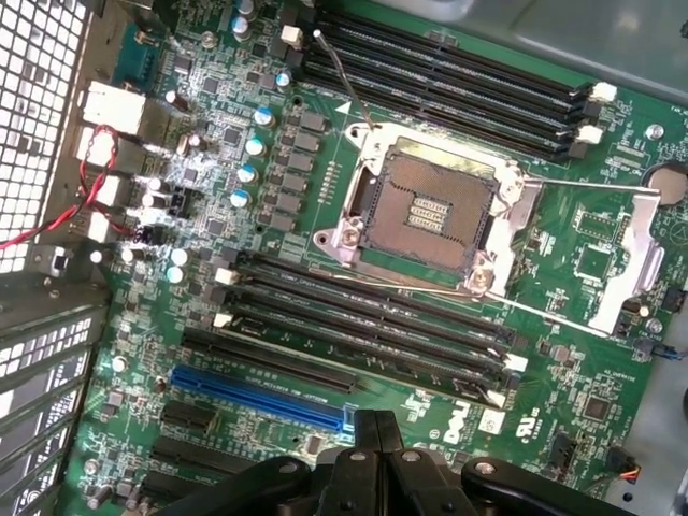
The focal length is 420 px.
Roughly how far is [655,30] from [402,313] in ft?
0.539

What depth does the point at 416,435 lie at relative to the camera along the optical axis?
0.229m

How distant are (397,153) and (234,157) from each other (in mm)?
82

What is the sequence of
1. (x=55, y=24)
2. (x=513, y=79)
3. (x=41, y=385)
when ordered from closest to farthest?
(x=55, y=24) < (x=41, y=385) < (x=513, y=79)

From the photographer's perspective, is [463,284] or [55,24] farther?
[463,284]

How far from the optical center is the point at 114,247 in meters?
0.217

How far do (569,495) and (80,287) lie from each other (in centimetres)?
22.0

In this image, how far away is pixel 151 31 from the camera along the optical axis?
0.674 ft

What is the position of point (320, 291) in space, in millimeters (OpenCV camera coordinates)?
(-12, 15, 221)

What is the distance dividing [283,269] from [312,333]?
3.6 centimetres

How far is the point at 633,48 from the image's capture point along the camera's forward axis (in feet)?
0.617

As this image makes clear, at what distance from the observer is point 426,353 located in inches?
8.57

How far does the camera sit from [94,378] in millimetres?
223

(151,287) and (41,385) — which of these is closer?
(41,385)

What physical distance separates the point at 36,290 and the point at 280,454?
146 millimetres

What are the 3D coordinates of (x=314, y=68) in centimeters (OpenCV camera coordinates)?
(-1.4, -9.7, 21.0)

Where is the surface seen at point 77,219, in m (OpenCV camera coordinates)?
(-0.126, -0.020, 0.199)

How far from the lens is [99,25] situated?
7.02 inches

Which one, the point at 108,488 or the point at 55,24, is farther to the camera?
the point at 108,488

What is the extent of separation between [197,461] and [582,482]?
21.1 cm

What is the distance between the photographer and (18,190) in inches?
6.44

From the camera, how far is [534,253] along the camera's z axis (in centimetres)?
22.2

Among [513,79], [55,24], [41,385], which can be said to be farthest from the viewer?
[513,79]
